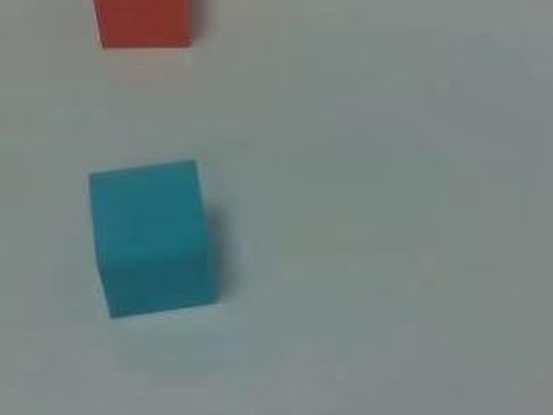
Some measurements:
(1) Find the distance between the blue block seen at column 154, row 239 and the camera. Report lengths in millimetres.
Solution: The blue block seen at column 154, row 239 is at a depth of 372 mm.
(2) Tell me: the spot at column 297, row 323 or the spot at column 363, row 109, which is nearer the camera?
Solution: Between the spot at column 297, row 323 and the spot at column 363, row 109, the one that comes first in depth is the spot at column 297, row 323.
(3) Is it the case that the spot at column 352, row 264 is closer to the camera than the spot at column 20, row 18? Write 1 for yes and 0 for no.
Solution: 1
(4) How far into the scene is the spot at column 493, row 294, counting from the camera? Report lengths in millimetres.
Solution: By my estimate, the spot at column 493, row 294 is 407 mm from the camera.
